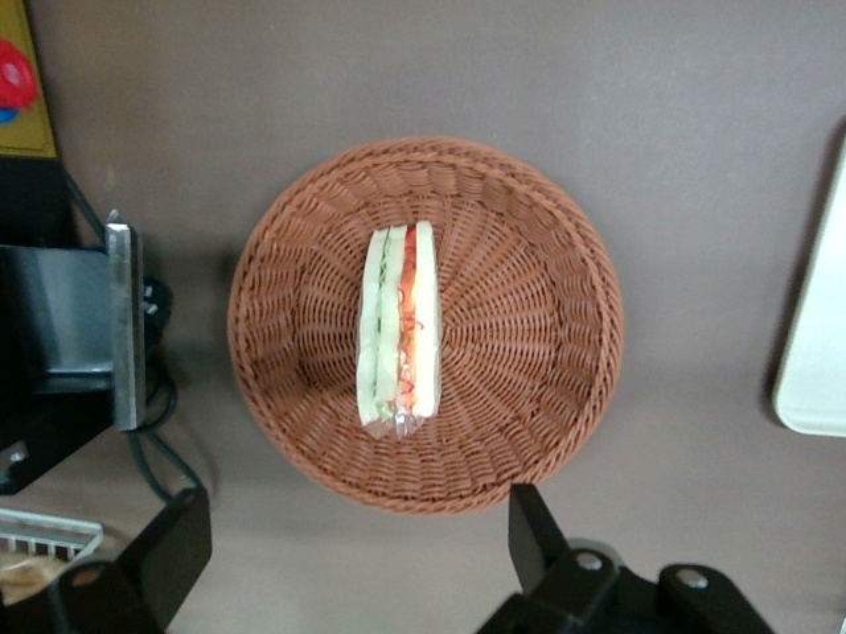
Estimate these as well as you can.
Find the left/right offset of the round reddish-brown wicker basket @ x=529, y=383 relative to the tips of the gripper. A rough figure will do.

right by 4 in

how much further forward from the gripper tips to the round reddish-brown wicker basket @ x=529, y=383
A rough figure will do.

10 in

Project the fingertip-to-sandwich @ x=397, y=328 vector onto the approach axis: how long is it? A rough figure will do.

7 in

Distance, please: fingertips to the beige tray @ x=820, y=312. A rough figure will do.

16 in

